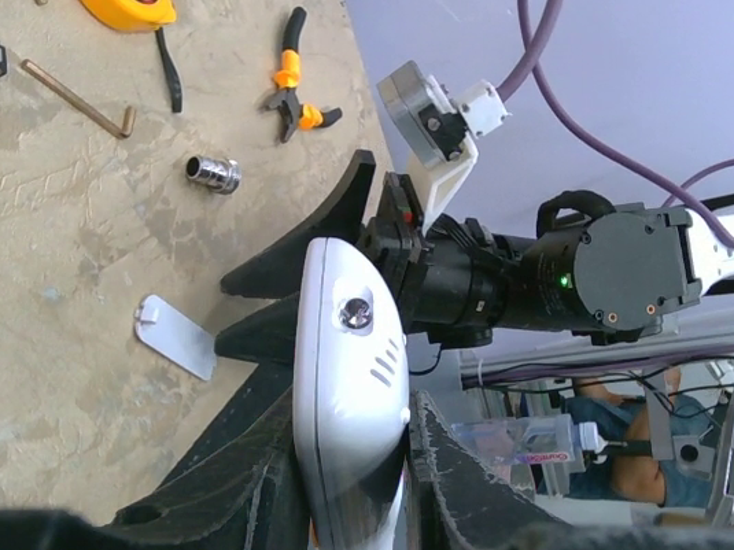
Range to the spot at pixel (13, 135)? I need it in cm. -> approximately 26.0cm
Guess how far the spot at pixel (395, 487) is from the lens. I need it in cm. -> approximately 11.4cm
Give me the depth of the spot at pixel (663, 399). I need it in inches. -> approximately 32.0in
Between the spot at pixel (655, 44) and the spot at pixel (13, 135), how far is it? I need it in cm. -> approximately 65.1cm
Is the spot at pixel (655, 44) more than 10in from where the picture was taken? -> yes
